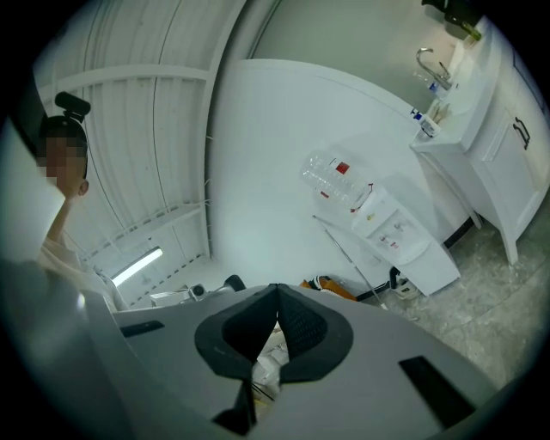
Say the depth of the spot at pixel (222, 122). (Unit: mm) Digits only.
1281

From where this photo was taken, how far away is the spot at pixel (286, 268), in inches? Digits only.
68.4

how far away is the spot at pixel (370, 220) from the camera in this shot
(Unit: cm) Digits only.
62.8

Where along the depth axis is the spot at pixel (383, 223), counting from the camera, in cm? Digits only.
59.6

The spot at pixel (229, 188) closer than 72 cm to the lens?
No

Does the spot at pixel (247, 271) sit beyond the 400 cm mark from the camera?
No

